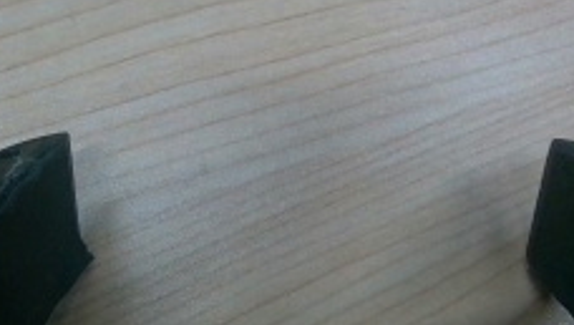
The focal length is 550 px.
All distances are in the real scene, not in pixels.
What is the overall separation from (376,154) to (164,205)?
0.04 metres

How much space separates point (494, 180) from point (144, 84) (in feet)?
0.24

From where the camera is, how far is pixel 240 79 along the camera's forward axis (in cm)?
11.7

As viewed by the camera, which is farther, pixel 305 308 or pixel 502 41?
pixel 502 41

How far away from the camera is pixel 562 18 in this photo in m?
0.13

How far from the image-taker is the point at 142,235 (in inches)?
4.00

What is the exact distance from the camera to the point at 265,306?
0.10 metres

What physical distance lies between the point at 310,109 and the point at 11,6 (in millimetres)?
74

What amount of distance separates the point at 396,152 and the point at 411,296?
0.094 feet

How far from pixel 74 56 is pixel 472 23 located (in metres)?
0.09

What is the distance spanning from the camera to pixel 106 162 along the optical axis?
0.352 ft

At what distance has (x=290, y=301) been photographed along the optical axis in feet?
0.32

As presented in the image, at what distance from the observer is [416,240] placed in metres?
0.10

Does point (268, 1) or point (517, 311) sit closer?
point (517, 311)

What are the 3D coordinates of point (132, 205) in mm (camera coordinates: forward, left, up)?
(104, 30, -8)

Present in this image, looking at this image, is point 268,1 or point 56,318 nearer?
point 56,318

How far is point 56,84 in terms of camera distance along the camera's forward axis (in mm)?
114

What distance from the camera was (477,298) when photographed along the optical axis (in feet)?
0.33

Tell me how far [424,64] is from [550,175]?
4.4 centimetres

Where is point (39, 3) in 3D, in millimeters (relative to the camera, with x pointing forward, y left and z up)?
(123, 58, 37)

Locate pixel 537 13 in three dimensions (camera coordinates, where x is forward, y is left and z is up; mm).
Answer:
(129, -58, 34)
